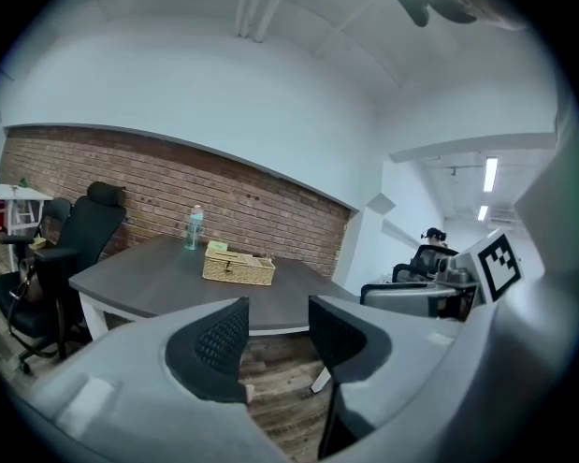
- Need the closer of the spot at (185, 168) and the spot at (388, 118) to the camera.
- The spot at (185, 168)
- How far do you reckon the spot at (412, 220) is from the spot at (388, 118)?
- 1.903 m
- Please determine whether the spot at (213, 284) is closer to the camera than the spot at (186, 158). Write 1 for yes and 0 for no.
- 1
